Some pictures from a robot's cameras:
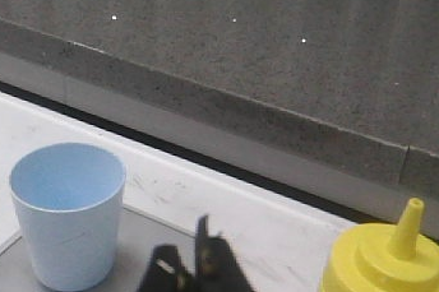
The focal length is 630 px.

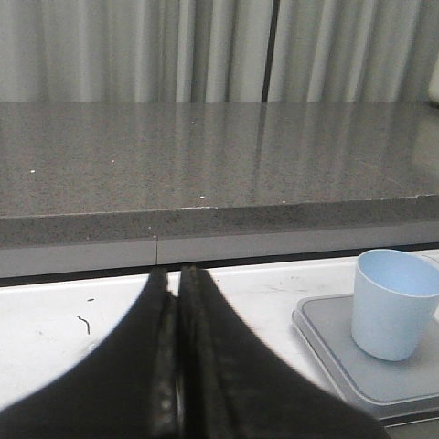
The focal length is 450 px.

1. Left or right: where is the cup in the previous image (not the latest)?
left
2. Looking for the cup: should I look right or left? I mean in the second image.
right
